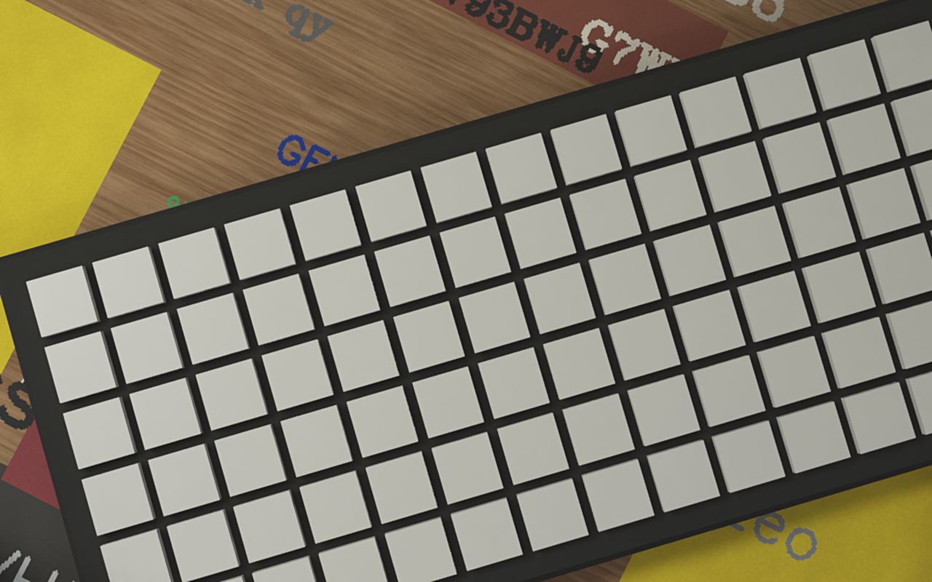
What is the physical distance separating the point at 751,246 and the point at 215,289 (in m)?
0.150

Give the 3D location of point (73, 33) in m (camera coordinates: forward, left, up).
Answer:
(0.378, 0.115, 0.076)

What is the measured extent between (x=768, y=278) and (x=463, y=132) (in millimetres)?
95

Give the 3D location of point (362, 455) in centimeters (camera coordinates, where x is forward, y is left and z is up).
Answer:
(35.7, 2.9, -4.5)

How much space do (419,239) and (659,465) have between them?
91 mm

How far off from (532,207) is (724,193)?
54 mm

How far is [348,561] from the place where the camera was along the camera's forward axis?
0.355m

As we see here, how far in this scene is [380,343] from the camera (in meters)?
0.358

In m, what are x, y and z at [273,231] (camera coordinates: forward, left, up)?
(0.359, 0.054, 0.017)

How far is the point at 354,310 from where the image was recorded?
35.8 cm

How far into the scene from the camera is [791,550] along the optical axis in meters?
0.374

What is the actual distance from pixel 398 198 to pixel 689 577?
13.8cm

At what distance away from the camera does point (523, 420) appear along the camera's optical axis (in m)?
0.360

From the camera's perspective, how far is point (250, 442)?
35.7cm

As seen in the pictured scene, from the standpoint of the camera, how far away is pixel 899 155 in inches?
14.24

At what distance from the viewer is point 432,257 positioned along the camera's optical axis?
35.9cm

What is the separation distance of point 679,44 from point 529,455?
12.8 cm

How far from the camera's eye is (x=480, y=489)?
35.7 cm
